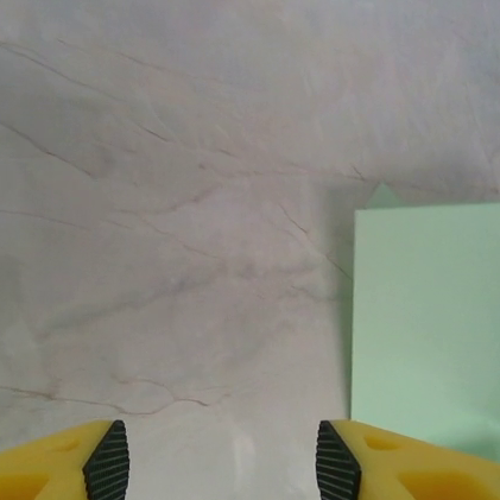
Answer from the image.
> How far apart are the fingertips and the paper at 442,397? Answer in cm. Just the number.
14.9
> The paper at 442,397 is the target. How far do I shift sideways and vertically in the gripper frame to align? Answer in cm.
right by 9.8, then down by 6.8
